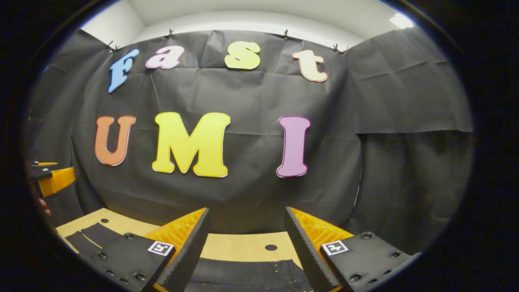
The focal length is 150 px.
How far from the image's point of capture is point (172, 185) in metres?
0.67

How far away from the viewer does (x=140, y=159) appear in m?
0.63

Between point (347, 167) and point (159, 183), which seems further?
point (347, 167)

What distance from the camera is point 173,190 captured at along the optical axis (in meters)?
0.66

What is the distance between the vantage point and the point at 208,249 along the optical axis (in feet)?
1.54

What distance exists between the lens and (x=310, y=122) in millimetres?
844

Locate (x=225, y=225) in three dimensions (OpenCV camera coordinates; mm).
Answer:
(-184, 510, 729)

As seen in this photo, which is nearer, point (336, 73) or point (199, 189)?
point (199, 189)

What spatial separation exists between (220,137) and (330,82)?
872 mm

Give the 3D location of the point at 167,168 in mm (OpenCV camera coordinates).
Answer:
(-468, 128, 662)

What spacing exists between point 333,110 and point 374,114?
0.981ft

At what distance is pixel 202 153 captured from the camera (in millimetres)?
713

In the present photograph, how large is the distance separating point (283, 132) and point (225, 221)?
65.2cm

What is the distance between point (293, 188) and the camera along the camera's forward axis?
2.658ft

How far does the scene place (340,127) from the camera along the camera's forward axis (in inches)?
35.73

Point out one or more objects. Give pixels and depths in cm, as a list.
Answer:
- bench (237, 247): 50.9 cm

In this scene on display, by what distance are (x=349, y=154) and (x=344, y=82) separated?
0.65 metres
